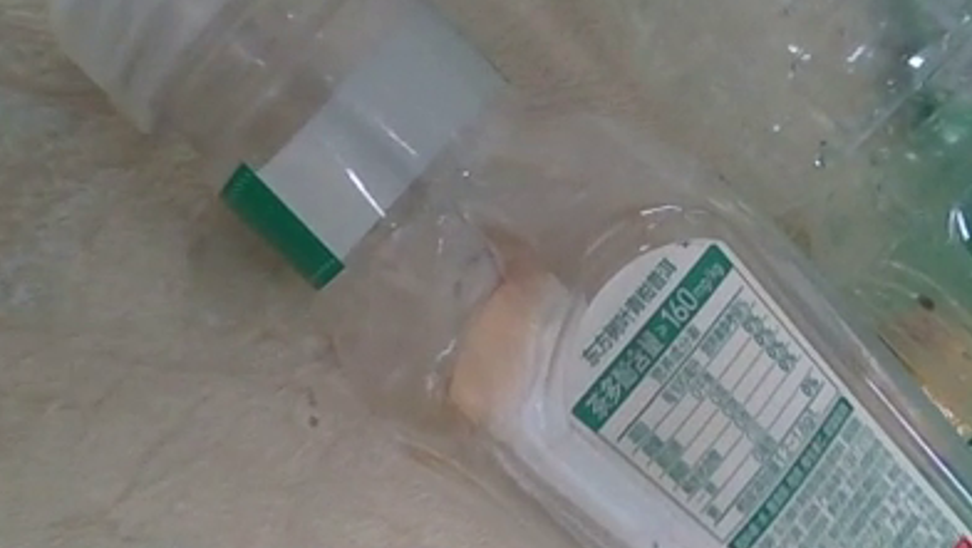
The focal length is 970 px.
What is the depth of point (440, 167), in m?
0.13
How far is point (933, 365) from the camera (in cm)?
16.2
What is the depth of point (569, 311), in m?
0.12
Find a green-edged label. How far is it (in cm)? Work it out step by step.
Position in the image: (246, 194)
Edge pixels: (230, 178), (330, 278)
Apparent span = sqrt((330 - 230)^2 + (278 - 178)^2) = 141 px
Actual span ≈ 1.8 cm
Depth = focal length * actual span / apparent span = 970 * 1.8 / 141 = 12.4 cm
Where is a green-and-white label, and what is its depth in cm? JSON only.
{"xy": [698, 380], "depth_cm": 12.4}
